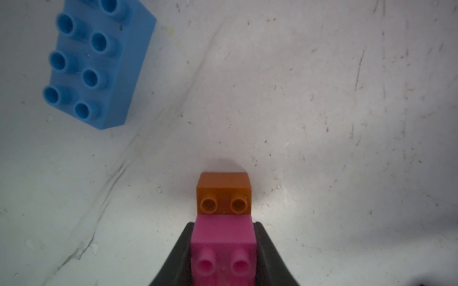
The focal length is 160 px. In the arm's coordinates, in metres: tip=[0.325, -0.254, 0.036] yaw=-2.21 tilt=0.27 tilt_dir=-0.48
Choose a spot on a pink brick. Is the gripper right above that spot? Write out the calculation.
Pink brick: pixel (223, 238)
Where the gripper would land: (226, 231)
Error right in the picture ≈ -0.001 m
Error up in the picture ≈ 0.011 m (measured in the arm's xy plane; from this camera angle, the point appears below the landing spot)
Picture right, in the arm's axes = (cos(yaw), sin(yaw)) = (cos(-2.21), sin(-2.21)) = (-0.597, -0.803)
Picture up, in the arm's axes = (-sin(yaw), cos(yaw)) = (0.803, -0.597)
Move = error right × picture right + error up × picture up = -0.001 × (-0.597, -0.803) + 0.011 × (0.803, -0.597) = (0.009, -0.006) m
New position = tip + move = (0.325, -0.254) + (0.009, -0.006) = (0.334, -0.260) m
Distance to move = √(0.009² + (-0.006)²) = 0.011 m
Lined up (within 0.02 m)? 0.011 < 0.02, so yes
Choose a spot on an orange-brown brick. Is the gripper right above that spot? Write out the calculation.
Orange-brown brick: pixel (224, 195)
Where the gripper would land: (226, 231)
Error right in the picture ≈ -0.002 m
Error up in the picture ≈ 0.022 m
Picture right, in the arm's axes = (cos(yaw), sin(yaw)) = (cos(-2.21), sin(-2.21)) = (-0.597, -0.803)
Picture up, in the arm's axes = (-sin(yaw), cos(yaw)) = (0.803, -0.597)
Move = error right × picture right + error up × picture up = -0.002 × (-0.597, -0.803) + 0.022 × (0.803, -0.597) = (0.019, -0.012) m
New position = tip + move = (0.325, -0.254) + (0.019, -0.012) = (0.344, -0.266) m
Distance to move = √(0.019² + (-0.012)²) = 0.022 m
Lined up (within 0.02 m)? 0.022 ≥ 0.02, so no
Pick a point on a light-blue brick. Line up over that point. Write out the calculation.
Light-blue brick: pixel (96, 64)
Where the gripper would land: (226, 231)
Error right in the picture ≈ -0.063 m
Error up in the picture ≈ 0.088 m
Picture right, in the arm's axes = (cos(yaw), sin(yaw)) = (cos(-2.21), sin(-2.21)) = (-0.597, -0.803)
Picture up, in the arm's axes = (-sin(yaw), cos(yaw)) = (0.803, -0.597)
Move = error right × picture right + error up × picture up = -0.063 × (-0.597, -0.803) + 0.088 × (0.803, -0.597) = (0.108, -0.002) m
New position = tip + move = (0.325, -0.254) + (0.108, -0.002) = (0.433, -0.256) m
Distance to move = √(0.108² + (-0.002)²) = 0.108 m
Lined up before moving (within 0.02 m)? 0.108 ≥ 0.02, so no
